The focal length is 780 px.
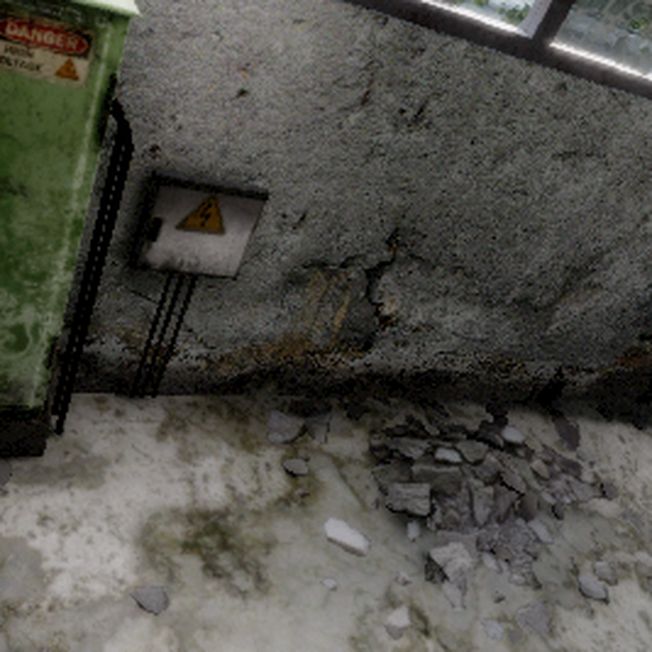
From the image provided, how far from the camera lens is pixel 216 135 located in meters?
4.00

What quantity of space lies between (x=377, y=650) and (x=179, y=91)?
121 inches

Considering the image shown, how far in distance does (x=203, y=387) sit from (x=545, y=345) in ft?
9.29

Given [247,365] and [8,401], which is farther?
[247,365]

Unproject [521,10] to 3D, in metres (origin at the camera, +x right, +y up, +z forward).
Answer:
(4.92, 7.78, 20.53)

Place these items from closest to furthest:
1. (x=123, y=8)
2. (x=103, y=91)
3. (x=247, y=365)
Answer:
(x=123, y=8), (x=103, y=91), (x=247, y=365)

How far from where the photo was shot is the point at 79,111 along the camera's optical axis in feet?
10.4

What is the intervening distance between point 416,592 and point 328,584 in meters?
0.59

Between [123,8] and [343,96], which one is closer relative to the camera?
[123,8]

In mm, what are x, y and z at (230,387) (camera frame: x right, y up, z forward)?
(-645, -440, 5278)

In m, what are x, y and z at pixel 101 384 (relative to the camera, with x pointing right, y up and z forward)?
(-1.39, -0.39, 4.84)

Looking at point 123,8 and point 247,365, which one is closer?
point 123,8

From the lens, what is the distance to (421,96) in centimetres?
428

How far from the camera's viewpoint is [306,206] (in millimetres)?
4490

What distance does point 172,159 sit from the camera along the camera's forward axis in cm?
399

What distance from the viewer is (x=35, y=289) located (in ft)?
11.9

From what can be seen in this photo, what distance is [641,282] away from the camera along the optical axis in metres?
6.18

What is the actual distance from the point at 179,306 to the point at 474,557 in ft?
8.17

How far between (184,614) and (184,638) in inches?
5.4

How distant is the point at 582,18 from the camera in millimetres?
24906

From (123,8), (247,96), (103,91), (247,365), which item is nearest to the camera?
(123,8)

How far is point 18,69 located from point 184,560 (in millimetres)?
2536

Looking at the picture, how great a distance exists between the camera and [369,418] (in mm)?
5729
